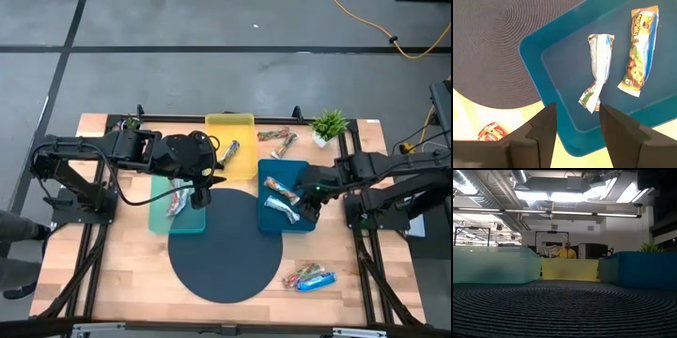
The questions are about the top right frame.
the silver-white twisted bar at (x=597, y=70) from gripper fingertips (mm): 132
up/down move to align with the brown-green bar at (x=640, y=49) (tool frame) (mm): 25 up
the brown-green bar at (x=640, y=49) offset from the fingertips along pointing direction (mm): 122
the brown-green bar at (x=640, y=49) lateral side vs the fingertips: right
